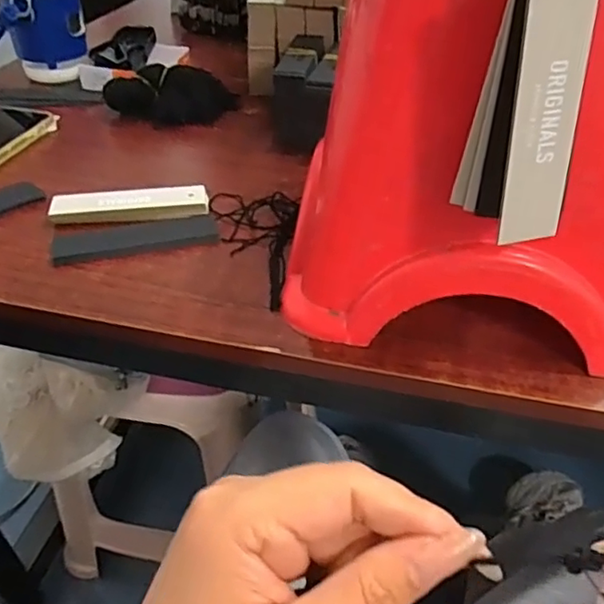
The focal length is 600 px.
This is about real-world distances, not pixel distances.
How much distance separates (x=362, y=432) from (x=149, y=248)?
29.46 inches

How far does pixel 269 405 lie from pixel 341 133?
19.46 inches

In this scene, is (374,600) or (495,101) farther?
(495,101)

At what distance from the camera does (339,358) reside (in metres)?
0.375

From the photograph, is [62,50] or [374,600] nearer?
[374,600]

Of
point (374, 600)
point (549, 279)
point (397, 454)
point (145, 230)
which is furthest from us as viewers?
point (397, 454)

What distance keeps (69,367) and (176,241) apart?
311mm

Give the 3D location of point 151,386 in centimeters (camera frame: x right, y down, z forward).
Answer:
(-18.4, 10.3, 73.1)

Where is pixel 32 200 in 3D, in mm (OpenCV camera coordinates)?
(-235, -88, 522)

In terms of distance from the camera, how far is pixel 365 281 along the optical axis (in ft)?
1.212

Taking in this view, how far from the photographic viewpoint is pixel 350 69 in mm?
340

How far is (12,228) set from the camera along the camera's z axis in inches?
19.42

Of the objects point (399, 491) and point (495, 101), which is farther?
point (495, 101)

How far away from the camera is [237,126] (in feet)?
2.220

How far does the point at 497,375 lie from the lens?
365 mm

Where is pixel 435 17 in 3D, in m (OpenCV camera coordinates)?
(0.064, -0.137, 0.287)

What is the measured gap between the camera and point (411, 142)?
0.322 meters

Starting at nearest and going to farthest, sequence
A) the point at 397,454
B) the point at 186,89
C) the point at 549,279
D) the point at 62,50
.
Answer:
the point at 549,279 → the point at 186,89 → the point at 62,50 → the point at 397,454

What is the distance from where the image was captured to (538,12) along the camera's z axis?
0.759 ft

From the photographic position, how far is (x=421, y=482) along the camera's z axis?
1.139 meters

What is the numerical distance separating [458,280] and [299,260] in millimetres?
120

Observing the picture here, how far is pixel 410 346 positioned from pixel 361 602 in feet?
0.803

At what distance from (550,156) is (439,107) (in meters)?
0.068
